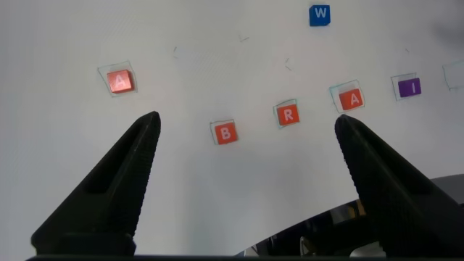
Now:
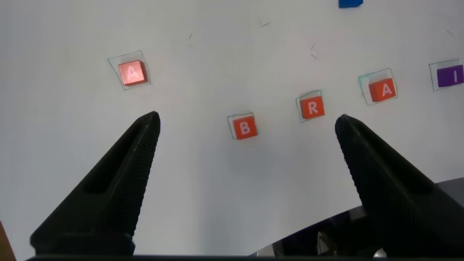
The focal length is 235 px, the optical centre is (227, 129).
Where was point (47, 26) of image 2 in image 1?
[40, 37]
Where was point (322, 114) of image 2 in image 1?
[297, 120]
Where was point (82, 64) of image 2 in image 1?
[72, 73]
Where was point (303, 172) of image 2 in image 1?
[281, 175]
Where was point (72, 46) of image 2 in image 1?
[64, 55]
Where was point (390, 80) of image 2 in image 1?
[357, 90]
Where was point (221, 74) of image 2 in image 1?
[204, 83]
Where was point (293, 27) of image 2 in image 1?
[270, 42]
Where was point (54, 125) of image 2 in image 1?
[42, 130]
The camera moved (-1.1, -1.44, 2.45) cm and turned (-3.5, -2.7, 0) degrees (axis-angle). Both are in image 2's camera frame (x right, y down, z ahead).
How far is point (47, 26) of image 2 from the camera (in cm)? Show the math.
Same point in image 1: (40, 37)
Lens distortion: small
Without the rotation = (40, 37) rotated by (3.5, 2.7, 0) degrees = (53, 24)
Shift in x = 53 - 47 = 6 px, too small to triangulate
Depth ~ 32.0 cm
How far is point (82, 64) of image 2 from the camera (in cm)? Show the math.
Same point in image 1: (72, 73)
Lens distortion: small
Without the rotation = (72, 73) rotated by (3.5, 2.7, 0) degrees = (85, 59)
Shift in y = 59 - 64 = -5 px, too small to triangulate
Depth ~ 32.9 cm
